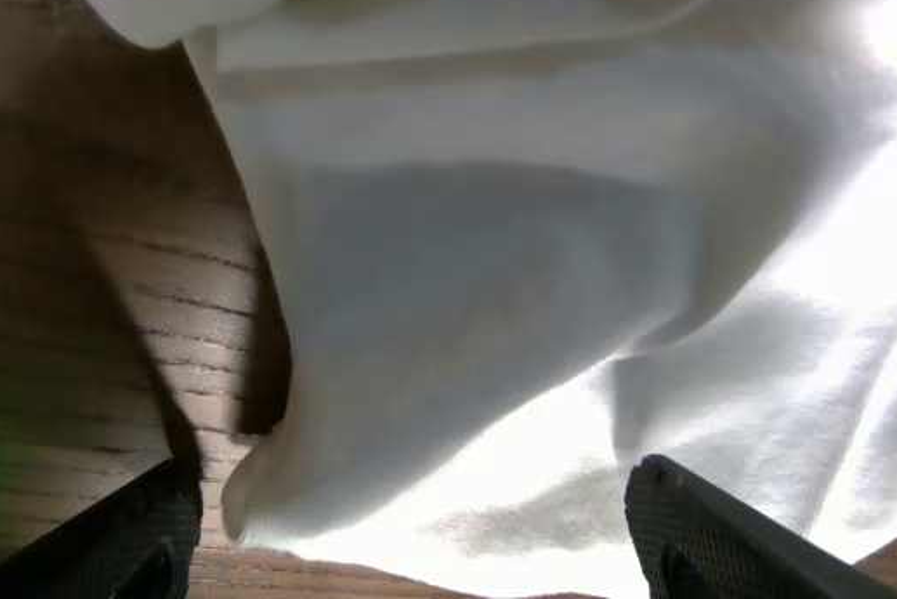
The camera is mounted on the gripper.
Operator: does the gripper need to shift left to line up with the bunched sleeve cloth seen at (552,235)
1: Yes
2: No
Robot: 2: No
